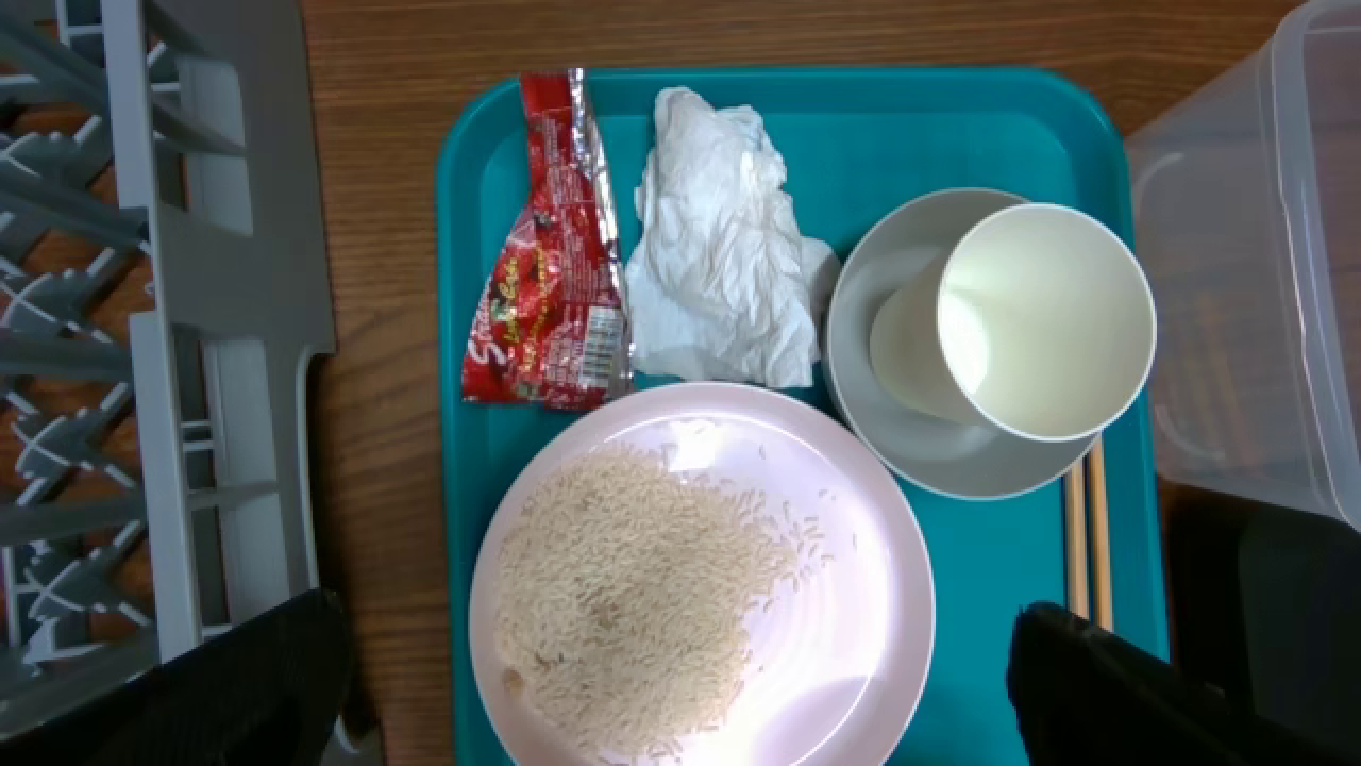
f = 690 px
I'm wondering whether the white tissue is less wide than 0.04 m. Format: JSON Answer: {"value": false}
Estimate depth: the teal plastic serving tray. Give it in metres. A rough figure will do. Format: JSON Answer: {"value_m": 0.31}
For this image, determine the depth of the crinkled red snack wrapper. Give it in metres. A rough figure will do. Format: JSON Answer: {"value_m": 0.28}
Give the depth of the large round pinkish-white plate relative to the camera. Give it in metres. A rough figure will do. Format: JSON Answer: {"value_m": 0.29}
